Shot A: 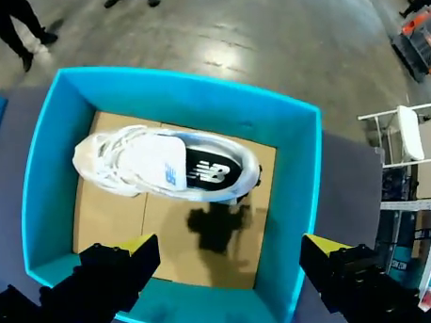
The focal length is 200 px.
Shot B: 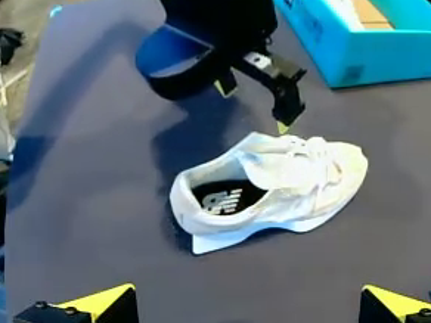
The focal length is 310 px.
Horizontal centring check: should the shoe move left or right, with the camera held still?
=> left
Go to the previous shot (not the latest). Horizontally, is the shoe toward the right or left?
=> left
